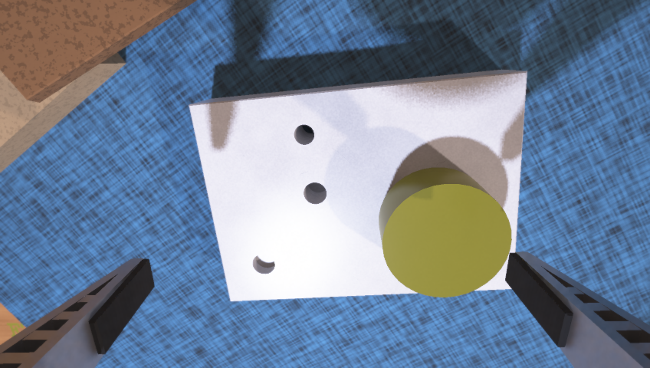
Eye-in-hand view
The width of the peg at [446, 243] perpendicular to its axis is 4.6 centimetres.
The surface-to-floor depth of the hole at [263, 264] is 0.6 centimetres.
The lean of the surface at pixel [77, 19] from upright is 69 deg.
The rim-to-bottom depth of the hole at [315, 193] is 1.5 centimetres.
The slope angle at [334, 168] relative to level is 0 deg.
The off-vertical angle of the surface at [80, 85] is 0 deg.
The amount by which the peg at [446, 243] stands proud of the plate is 2.1 centimetres.
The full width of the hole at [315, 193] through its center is 1.0 centimetres.
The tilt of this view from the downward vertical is 19 deg.
